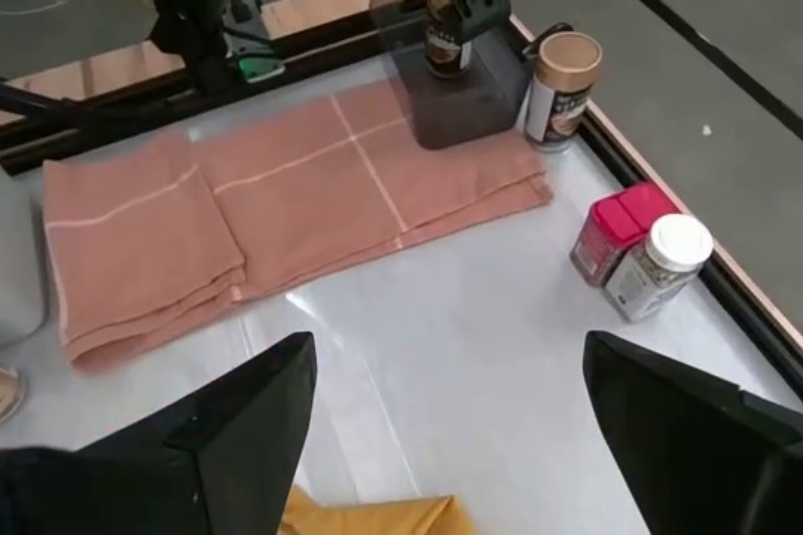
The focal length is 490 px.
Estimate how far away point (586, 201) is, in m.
0.512
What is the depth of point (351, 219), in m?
0.512
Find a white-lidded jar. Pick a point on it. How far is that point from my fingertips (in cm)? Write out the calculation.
Where the fingertips would meet: at (456, 352), depth ≈ 10.9 cm
White-lidded jar: at (662, 262), depth ≈ 36.2 cm
Forward = object depth − fingertip depth = 36.2 − 10.9 = 25.3 cm
Right of the fingertips ≈ 18.0 cm
Down from the fingertips ≈ -2.4 cm
Distance = √(forward² + right² + down²) = √(25.3² + 18.0² + (-2.4)²) = 31.1 cm
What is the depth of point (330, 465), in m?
0.397
